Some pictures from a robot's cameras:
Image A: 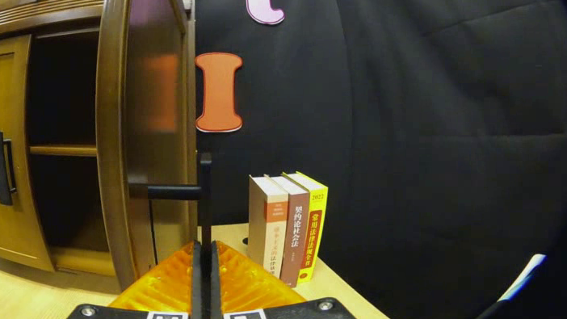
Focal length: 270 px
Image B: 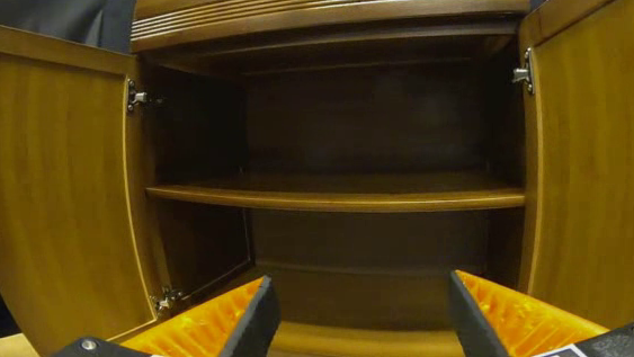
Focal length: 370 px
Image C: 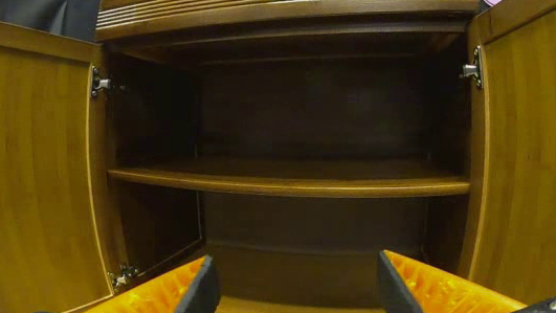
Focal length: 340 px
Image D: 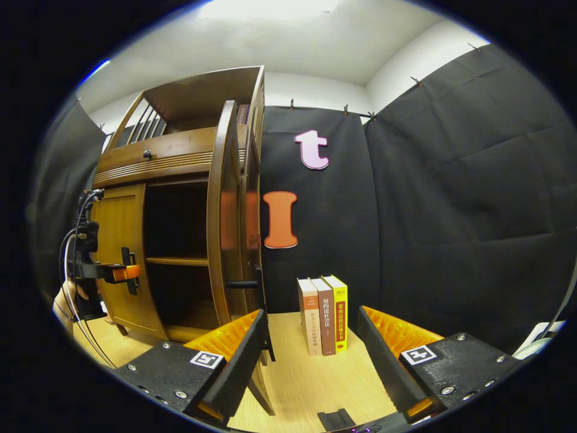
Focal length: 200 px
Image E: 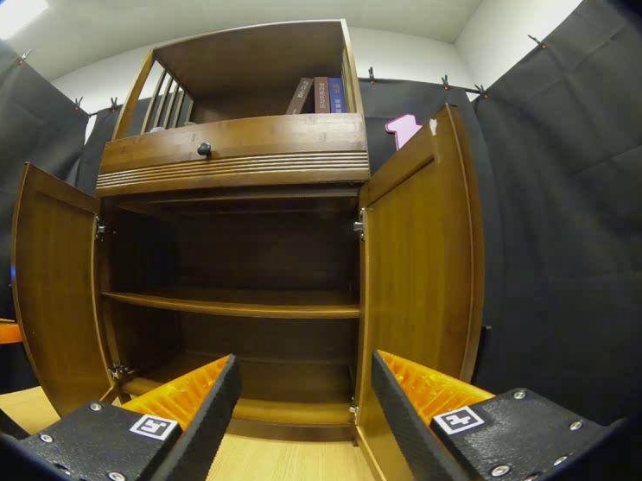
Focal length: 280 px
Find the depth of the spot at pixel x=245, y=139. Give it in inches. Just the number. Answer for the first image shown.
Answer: 37.9
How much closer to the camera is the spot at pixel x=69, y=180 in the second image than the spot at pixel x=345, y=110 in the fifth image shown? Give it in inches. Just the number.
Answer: 11.2
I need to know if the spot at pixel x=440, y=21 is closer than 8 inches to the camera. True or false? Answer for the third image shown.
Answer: False
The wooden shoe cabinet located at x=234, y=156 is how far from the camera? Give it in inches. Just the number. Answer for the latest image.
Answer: 17.9
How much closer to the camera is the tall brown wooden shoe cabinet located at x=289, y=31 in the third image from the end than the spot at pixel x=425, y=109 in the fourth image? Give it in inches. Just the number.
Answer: 9.7
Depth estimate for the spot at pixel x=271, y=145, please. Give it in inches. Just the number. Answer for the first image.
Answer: 39.5
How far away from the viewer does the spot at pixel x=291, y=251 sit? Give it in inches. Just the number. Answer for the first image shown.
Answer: 20.9
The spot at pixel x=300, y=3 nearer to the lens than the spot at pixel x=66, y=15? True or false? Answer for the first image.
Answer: False
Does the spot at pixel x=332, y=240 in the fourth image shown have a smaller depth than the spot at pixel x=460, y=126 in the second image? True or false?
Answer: False
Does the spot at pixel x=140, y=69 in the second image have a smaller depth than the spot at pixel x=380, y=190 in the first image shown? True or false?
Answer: True
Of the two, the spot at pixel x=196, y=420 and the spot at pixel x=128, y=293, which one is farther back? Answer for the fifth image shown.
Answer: spot at pixel x=128, y=293
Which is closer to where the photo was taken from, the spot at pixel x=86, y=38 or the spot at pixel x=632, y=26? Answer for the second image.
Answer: spot at pixel x=632, y=26
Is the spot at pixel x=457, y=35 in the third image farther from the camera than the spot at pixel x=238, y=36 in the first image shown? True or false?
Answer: False
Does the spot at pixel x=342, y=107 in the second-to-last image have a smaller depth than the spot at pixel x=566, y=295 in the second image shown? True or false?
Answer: False
